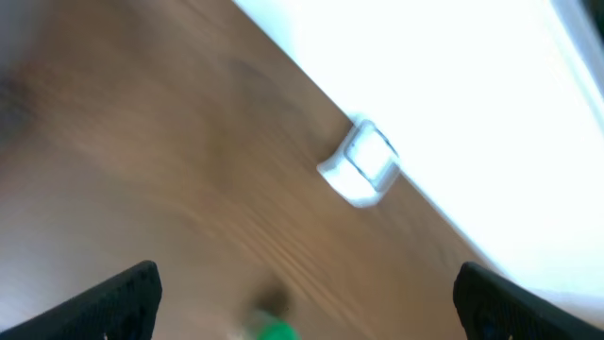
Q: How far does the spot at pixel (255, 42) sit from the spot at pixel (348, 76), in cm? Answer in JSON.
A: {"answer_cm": 18.1}
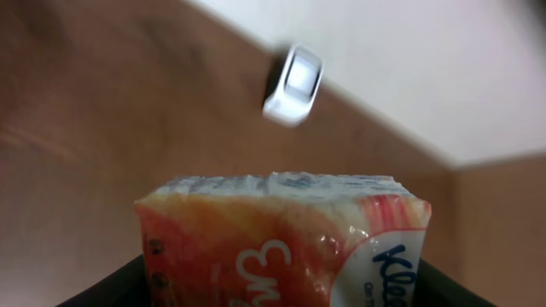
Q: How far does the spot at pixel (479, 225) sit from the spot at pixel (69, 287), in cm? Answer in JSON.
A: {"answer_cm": 109.0}
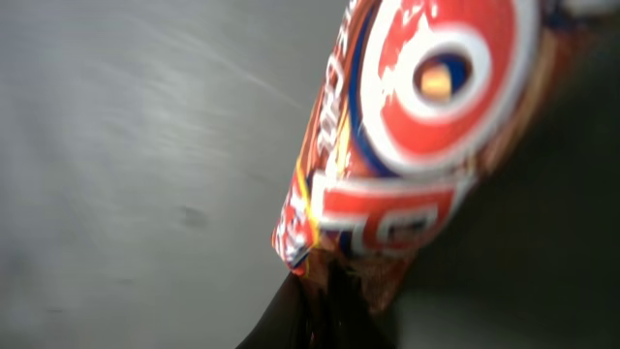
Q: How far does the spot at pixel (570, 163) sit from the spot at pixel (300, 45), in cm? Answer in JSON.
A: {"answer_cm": 7.7}
